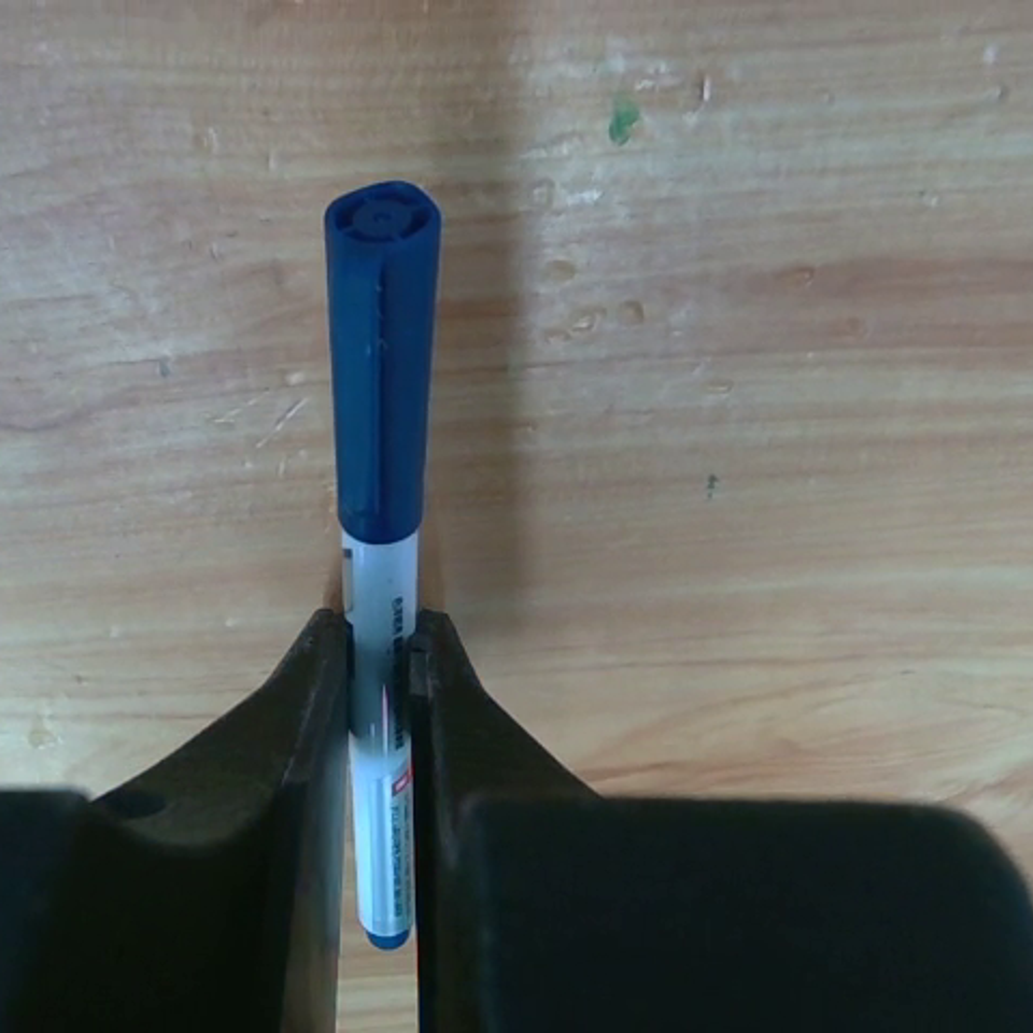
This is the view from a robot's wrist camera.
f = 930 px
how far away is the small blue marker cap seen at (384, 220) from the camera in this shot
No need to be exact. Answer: 9 centimeters
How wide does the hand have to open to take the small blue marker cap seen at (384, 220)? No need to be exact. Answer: 1 centimeter
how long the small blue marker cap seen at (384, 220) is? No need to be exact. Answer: 4 centimeters
